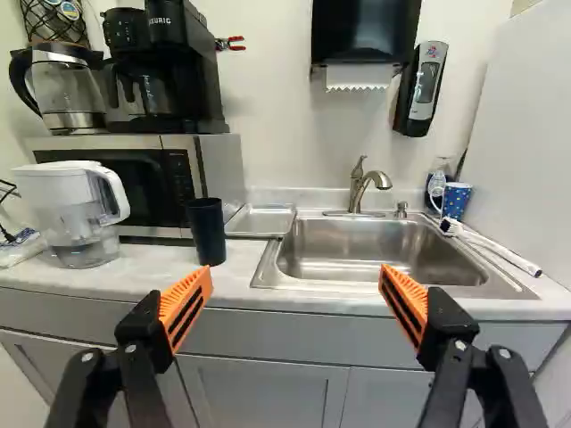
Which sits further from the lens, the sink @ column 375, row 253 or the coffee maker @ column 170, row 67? The sink
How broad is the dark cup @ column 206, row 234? Approx. 7.7 cm
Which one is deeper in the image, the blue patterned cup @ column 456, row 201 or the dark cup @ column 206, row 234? The blue patterned cup
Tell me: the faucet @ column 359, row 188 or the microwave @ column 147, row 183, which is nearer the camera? The microwave
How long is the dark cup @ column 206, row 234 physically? Approx. 18.3 cm
